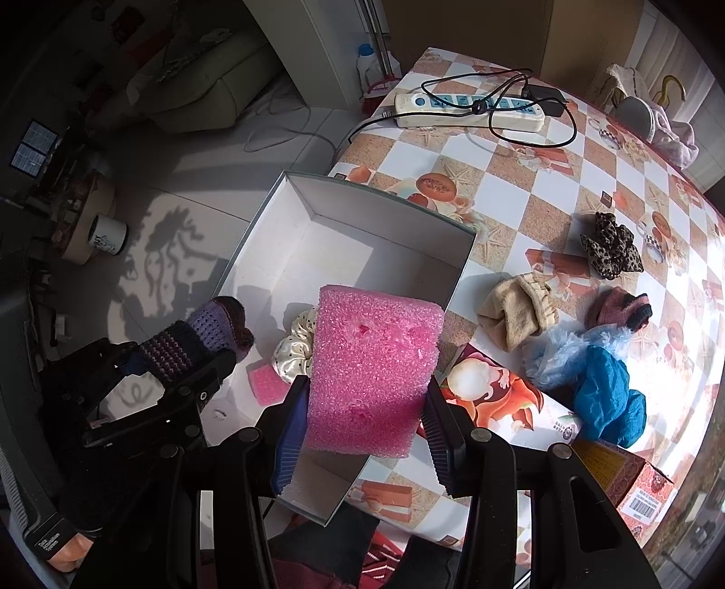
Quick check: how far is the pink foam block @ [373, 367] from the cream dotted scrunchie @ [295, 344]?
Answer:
roughly 19.4 centimeters
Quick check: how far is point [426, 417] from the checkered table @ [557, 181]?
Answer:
roughly 37.0 centimeters
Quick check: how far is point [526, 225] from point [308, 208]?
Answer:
roughly 27.1 centimeters
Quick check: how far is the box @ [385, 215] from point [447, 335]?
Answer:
roughly 14.1 centimeters
